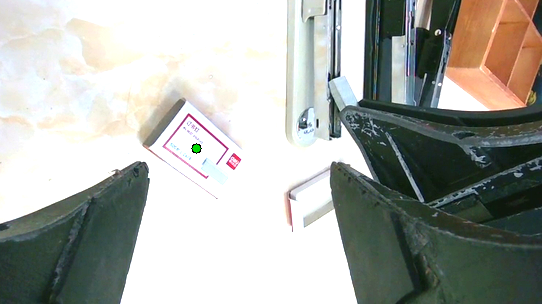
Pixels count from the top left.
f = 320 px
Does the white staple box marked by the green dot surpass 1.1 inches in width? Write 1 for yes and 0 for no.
1
